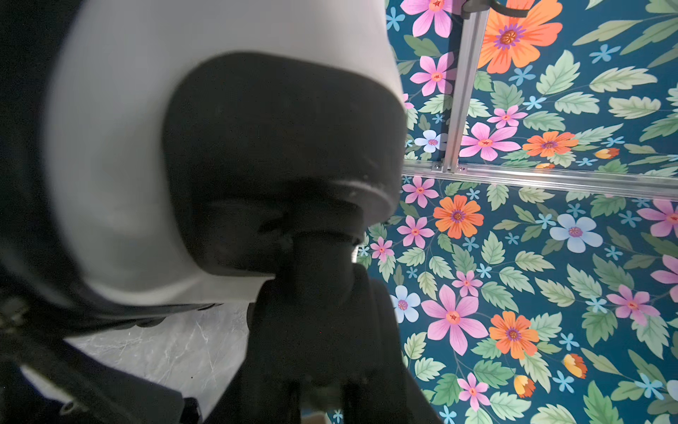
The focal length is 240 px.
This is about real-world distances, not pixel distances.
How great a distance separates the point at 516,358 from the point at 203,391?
0.659 meters

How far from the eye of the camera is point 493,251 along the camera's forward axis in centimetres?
56.8

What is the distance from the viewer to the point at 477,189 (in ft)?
2.033

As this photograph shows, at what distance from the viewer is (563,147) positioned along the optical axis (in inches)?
19.63

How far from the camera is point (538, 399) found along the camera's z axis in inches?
18.30

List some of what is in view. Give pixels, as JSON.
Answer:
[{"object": "shell", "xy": [110, 146]}]

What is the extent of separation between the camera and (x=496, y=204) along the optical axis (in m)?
0.593

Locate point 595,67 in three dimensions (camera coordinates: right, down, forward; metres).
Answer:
(0.412, -0.211, 0.361)

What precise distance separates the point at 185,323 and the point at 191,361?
8.2 cm

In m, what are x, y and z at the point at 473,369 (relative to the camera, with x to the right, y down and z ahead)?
(0.322, 0.318, 0.517)

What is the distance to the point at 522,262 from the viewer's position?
54.0 centimetres

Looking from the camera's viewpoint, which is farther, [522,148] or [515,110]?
[522,148]

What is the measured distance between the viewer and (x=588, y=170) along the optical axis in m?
0.528

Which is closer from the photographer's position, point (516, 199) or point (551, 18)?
point (551, 18)

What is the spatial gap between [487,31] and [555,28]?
0.083 meters

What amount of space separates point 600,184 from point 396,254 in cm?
45.8

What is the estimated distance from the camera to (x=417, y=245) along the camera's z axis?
63.9cm

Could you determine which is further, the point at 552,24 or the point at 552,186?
the point at 552,186
